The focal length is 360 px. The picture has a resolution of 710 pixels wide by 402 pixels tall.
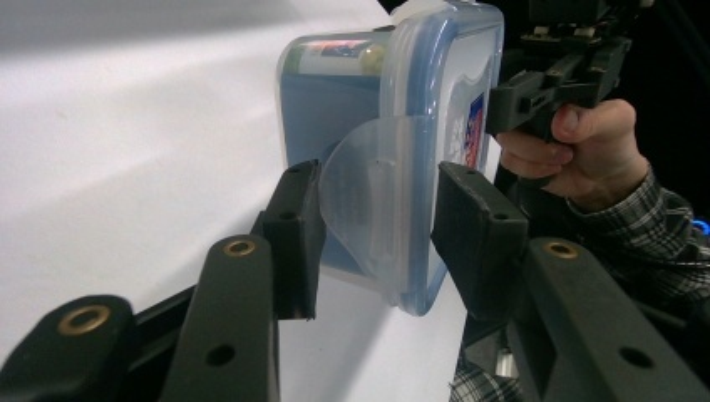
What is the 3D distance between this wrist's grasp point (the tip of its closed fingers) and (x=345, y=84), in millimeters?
49

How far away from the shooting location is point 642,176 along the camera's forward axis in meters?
0.26

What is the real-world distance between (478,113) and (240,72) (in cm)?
14.7

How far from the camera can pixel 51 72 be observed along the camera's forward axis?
5.71 inches

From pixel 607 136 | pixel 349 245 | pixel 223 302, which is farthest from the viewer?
pixel 607 136

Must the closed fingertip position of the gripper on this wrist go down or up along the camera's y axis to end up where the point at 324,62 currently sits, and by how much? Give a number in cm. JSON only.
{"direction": "up", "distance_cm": 5.4}

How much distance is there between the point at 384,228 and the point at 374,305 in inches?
3.48

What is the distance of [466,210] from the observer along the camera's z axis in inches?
3.54

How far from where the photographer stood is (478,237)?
0.269 feet

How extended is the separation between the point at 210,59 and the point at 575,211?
0.30 meters

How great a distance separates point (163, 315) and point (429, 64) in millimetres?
89

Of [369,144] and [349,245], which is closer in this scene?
[369,144]

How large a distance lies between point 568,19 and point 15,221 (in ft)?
0.96

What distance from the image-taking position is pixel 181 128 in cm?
17.4

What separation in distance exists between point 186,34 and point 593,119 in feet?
0.81

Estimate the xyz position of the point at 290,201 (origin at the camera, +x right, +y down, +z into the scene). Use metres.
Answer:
(-0.016, 0.000, 0.089)

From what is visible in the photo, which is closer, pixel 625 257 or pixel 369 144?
pixel 369 144

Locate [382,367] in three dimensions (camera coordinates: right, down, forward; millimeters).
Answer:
(14, 83, 181)

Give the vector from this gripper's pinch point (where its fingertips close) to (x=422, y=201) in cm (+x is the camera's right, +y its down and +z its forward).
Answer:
(1.1, -0.2, 0.2)

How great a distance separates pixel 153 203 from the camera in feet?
0.48

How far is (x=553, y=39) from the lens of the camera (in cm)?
22.9

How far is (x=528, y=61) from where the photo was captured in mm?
234

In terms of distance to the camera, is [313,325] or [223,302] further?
[313,325]

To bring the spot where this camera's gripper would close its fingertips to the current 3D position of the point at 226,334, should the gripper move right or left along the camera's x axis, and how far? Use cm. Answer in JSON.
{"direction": "left", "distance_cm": 2.9}

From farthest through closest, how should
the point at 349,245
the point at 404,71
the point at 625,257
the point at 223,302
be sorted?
the point at 625,257
the point at 349,245
the point at 404,71
the point at 223,302

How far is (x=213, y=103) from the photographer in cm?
19.8

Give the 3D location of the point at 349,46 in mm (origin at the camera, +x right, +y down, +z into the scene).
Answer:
(-2, -57, 132)
